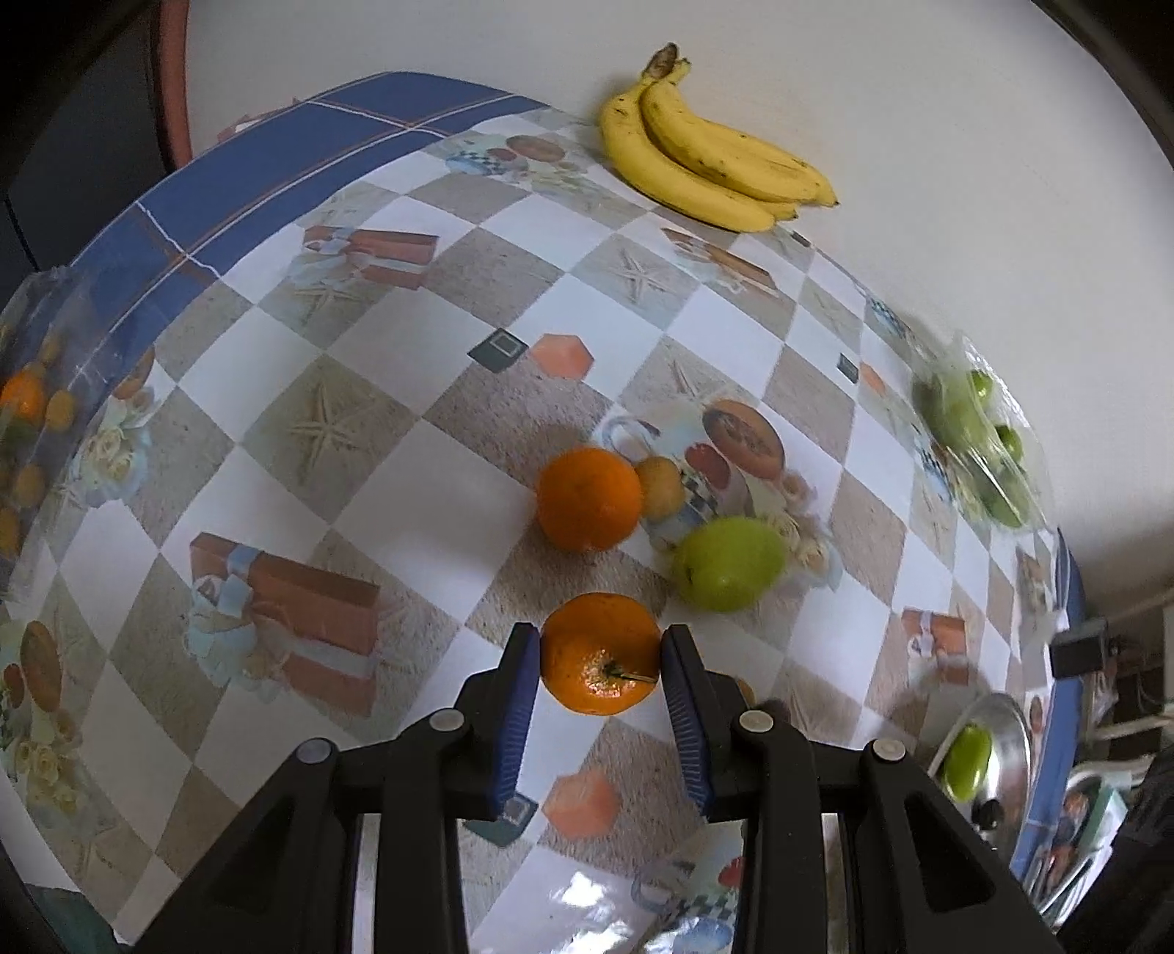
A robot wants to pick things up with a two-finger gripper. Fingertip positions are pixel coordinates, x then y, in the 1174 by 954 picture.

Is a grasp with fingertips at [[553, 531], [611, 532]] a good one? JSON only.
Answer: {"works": false, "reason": "too_narrow"}

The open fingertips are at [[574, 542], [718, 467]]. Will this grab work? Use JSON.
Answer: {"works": false, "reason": "finger_hits_object"}

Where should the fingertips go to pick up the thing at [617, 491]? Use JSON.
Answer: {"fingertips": [[506, 508], [649, 517]]}

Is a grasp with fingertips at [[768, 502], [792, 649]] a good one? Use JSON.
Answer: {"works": false, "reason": "slips"}

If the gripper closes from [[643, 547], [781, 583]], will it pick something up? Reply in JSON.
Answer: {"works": true}

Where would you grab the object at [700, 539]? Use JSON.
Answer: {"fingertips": [[713, 509], [723, 641]]}

